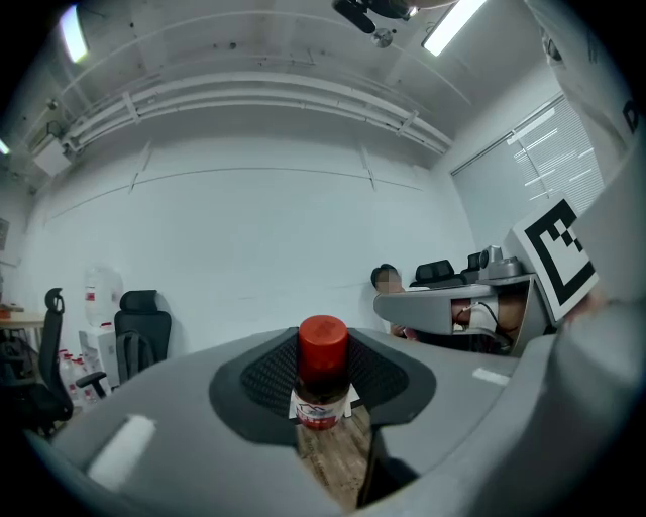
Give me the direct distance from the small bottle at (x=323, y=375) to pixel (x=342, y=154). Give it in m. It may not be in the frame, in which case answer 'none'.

1.95 m

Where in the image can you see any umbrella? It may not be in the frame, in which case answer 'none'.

none

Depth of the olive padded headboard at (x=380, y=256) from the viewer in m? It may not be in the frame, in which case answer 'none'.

none

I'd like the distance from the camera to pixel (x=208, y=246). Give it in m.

0.95 m

